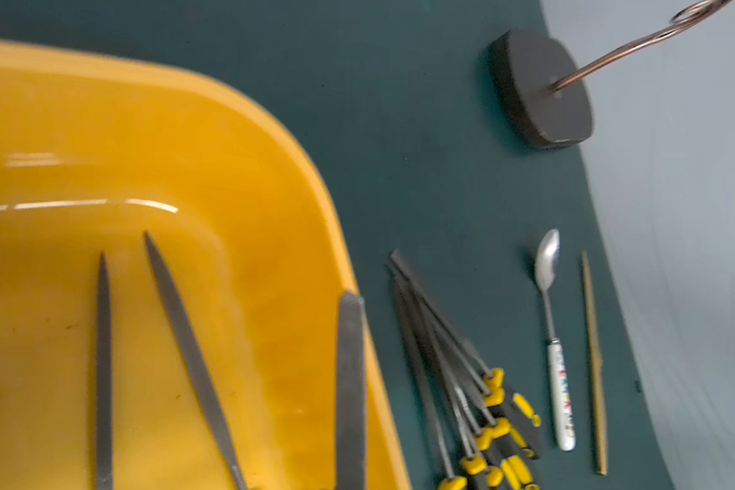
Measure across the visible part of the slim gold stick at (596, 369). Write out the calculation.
Actual size ≈ 20.7 cm
Opposite edges: (588, 260), (604, 475)
Apparent size = sqrt((604 - 588)^2 + (475 - 260)^2) = 216 px
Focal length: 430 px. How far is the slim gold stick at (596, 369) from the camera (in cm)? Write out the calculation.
Depth = focal length * actual size / apparent size = 430 * 20.7 / 216 = 41.2 cm
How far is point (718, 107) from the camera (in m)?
0.479
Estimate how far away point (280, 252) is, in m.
0.164
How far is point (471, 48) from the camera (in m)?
0.401
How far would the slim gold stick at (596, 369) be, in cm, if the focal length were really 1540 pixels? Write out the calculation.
Depth = focal length * actual size / apparent size = 1540 * 20.7 / 216 = 147.6 cm
